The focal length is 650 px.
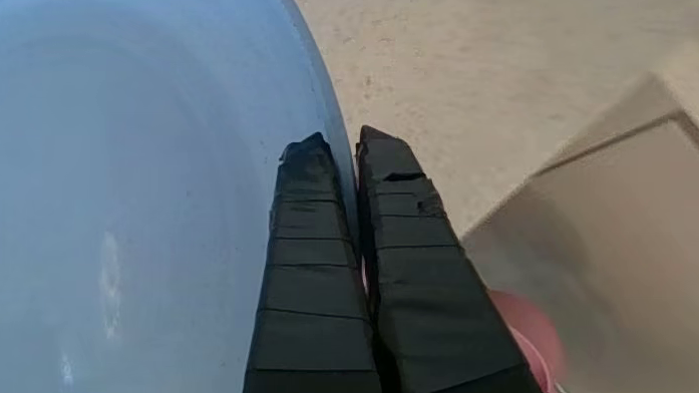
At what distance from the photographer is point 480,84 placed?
0.337 m

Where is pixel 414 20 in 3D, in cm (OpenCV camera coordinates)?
(3.2, -9.0, 33.6)

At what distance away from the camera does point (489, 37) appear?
346mm

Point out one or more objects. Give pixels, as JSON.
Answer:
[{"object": "pale-blue plate", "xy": [8, 216]}, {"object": "pink bowl", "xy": [530, 334]}]

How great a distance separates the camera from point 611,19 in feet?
1.206

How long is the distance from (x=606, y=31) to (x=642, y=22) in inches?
0.96

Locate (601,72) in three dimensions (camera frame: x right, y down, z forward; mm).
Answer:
(133, -66, 358)

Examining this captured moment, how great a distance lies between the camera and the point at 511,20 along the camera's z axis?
1.153 ft

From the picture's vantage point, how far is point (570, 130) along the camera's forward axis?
0.344 m

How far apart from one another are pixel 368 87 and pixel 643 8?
17.1cm

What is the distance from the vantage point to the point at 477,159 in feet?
1.075

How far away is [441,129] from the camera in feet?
1.070

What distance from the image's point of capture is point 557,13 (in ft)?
1.179
